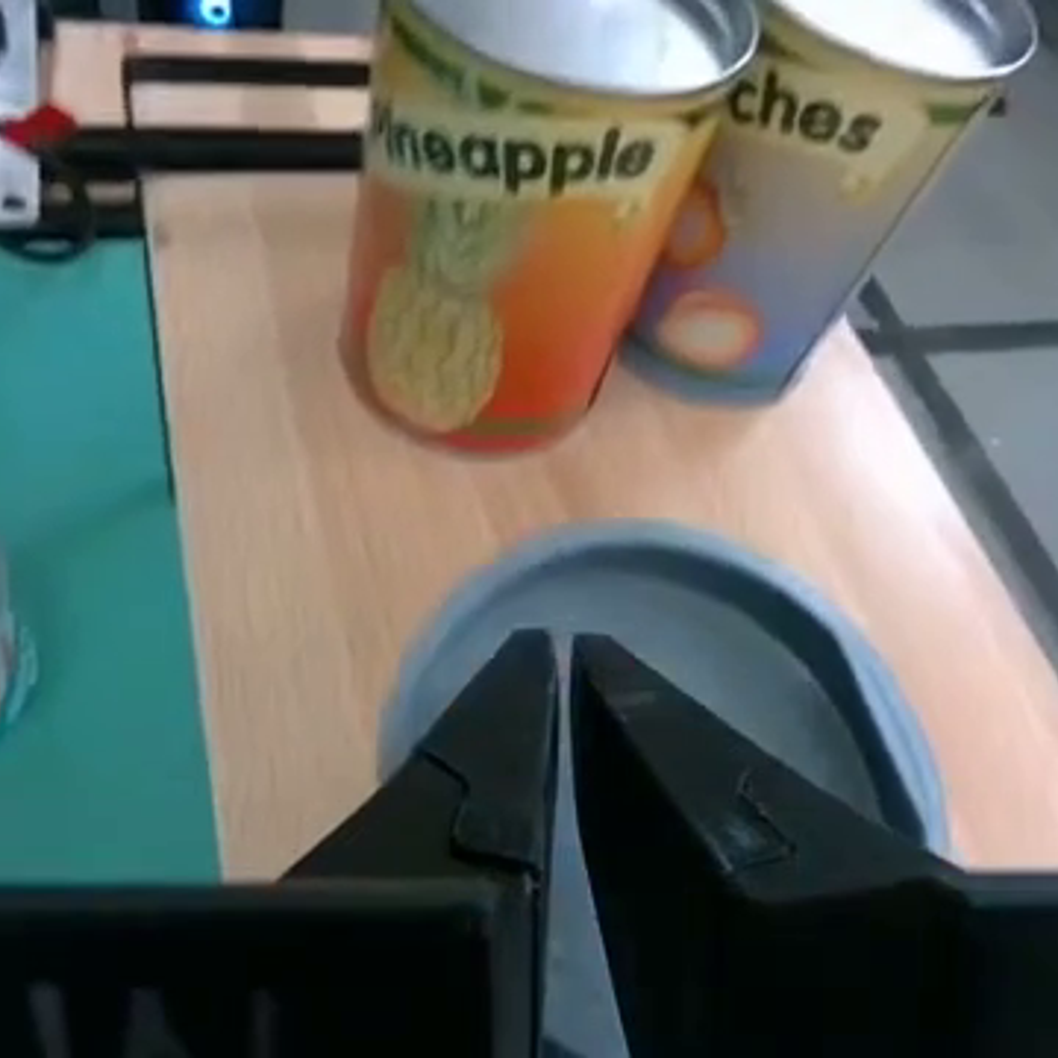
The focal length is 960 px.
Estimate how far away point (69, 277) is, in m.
0.414
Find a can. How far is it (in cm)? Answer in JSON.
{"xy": [542, 98], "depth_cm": 15.3}
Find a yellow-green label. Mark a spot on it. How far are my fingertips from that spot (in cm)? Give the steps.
Where the fingertips would meet: at (584, 683), depth ≈ 10.9 cm
Yellow-green label: at (451, 151), depth ≈ 16.5 cm
Ahead = object depth − fingertip depth = 16.5 − 10.9 = 5.6 cm
Right of the fingertips ≈ -1.7 cm
Down from the fingertips ≈ -8.2 cm
Total distance = √(ahead² + right² + down²) = √(5.6² + (-1.7)² + (-8.2)²) = 10.1 cm
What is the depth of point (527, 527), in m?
0.222
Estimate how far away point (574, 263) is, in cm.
18.1
